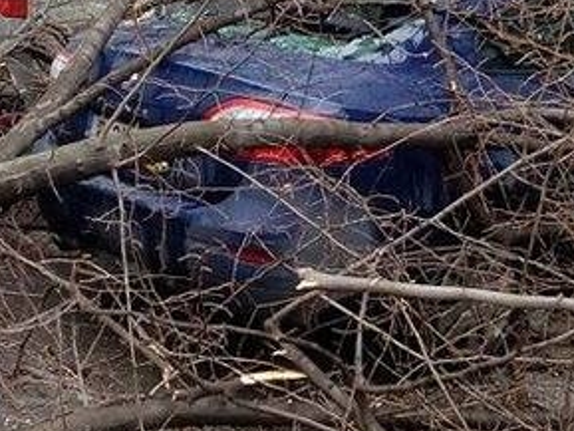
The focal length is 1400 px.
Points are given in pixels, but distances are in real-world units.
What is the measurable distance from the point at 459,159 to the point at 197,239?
870mm

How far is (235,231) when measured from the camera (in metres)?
4.34

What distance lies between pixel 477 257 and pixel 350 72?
75cm

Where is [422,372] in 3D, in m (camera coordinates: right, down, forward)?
(0.38, 0.44, 3.95)

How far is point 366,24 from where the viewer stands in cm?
489

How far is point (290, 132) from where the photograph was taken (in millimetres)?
4087

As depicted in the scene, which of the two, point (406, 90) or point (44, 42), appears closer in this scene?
point (406, 90)

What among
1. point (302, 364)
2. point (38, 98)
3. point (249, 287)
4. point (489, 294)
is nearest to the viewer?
point (489, 294)

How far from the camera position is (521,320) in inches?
163

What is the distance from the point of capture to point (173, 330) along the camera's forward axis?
3951 millimetres

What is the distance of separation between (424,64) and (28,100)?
1.69m

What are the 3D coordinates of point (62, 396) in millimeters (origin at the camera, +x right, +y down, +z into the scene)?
(-575, 462, 3615)

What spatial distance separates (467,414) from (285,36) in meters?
1.60

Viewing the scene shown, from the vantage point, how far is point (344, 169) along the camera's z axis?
4.34 meters

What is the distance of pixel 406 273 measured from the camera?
4020 millimetres

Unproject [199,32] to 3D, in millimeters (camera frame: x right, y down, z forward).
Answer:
(-294, -617, 4691)

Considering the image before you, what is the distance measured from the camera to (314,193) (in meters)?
4.28

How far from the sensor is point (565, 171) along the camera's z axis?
412 centimetres

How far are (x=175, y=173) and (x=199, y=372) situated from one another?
0.66 m

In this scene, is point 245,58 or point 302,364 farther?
point 245,58

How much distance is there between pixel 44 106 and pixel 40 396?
977 millimetres

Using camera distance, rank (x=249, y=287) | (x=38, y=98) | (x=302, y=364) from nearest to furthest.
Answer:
(x=302, y=364)
(x=249, y=287)
(x=38, y=98)
